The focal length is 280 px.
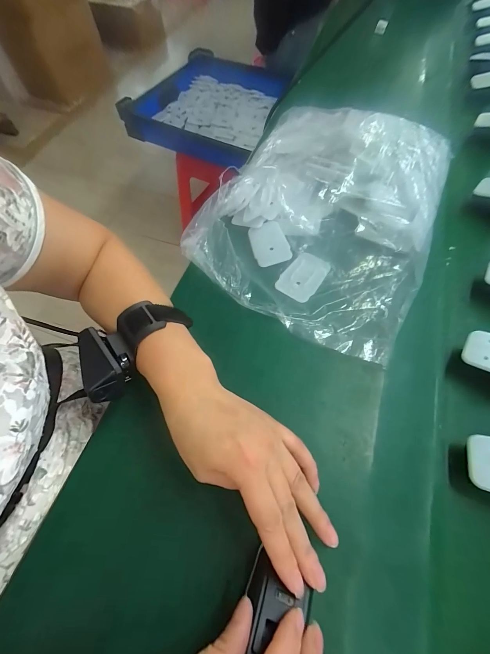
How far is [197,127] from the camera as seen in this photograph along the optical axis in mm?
891

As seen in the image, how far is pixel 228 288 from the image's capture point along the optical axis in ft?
1.065

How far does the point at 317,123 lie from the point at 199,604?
539 mm

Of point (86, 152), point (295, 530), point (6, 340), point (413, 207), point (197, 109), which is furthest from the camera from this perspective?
point (86, 152)

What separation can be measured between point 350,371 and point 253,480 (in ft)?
0.493

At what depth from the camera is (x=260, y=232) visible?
369 millimetres

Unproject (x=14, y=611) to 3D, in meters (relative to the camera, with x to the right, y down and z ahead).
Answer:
(-0.176, 0.217, 0.217)

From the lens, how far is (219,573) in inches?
8.63

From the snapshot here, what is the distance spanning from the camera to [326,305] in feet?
1.045

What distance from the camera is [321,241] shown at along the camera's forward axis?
36.3cm

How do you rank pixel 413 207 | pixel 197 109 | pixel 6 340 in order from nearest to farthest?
pixel 6 340 → pixel 413 207 → pixel 197 109

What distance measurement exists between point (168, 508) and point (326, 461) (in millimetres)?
145

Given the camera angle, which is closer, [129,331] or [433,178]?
[129,331]

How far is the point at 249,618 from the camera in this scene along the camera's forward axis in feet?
0.577

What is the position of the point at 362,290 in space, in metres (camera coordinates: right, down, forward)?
(0.134, -0.042, 0.323)

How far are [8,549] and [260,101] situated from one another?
1.144 meters

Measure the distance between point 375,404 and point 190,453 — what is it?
17.8cm

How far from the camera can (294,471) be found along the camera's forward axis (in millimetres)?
211

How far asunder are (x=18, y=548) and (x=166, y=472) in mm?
122

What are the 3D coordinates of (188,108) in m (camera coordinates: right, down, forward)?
(-0.181, -0.702, 0.912)

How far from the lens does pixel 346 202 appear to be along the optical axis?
0.358m

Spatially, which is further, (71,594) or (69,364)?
(69,364)
